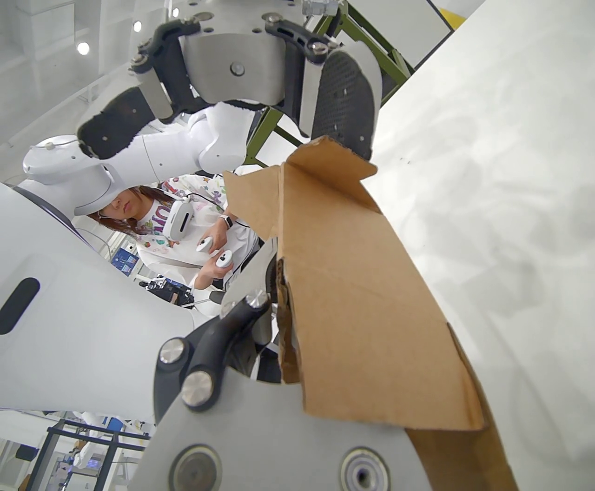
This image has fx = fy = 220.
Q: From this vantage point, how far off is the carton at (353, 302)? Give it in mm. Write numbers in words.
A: seventy-seven millimetres
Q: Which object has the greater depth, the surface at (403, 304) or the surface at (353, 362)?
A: the surface at (403, 304)
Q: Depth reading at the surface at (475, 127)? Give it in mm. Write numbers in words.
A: two hundred fifty-eight millimetres
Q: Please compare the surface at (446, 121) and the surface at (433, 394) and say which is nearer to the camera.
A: the surface at (433, 394)
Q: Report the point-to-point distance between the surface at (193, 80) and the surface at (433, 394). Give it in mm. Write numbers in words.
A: one hundred eighty-seven millimetres
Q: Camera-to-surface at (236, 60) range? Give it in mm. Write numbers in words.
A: one hundred nineteen millimetres
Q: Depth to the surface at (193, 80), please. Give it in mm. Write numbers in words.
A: one hundred twenty-nine millimetres
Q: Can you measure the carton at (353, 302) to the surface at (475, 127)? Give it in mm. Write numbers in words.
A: three hundred seventeen millimetres
